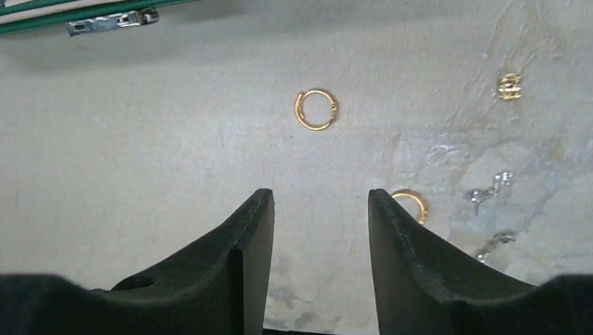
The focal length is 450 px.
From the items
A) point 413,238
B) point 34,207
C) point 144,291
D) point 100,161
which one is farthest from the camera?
point 34,207

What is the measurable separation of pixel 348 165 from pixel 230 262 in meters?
0.160

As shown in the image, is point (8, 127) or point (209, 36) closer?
point (209, 36)

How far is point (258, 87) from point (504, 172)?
134mm

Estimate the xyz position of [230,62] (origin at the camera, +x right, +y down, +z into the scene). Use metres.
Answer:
(-0.034, -0.054, 0.232)

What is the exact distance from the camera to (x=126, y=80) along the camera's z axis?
250mm

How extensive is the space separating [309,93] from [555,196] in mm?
137

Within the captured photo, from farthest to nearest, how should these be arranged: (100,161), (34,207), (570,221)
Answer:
(34,207) > (100,161) > (570,221)

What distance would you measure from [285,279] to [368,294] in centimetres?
5.2

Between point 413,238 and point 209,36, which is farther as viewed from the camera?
point 209,36

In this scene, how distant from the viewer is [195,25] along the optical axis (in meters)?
0.229

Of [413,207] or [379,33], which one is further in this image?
[413,207]

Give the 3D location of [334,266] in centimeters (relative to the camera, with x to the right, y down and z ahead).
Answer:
(2.3, 5.9, 26.8)

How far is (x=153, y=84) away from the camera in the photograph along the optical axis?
247mm

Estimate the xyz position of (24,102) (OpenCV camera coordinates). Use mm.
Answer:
(-159, -38, 270)

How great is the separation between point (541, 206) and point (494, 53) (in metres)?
0.085

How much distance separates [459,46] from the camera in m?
0.204

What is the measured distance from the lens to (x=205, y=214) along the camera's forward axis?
10.78 inches

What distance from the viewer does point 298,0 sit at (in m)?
0.213

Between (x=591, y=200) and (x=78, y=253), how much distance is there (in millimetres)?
311

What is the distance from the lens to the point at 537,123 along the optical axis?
0.210 m

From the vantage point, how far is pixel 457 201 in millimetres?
235

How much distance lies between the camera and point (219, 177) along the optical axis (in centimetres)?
26.1
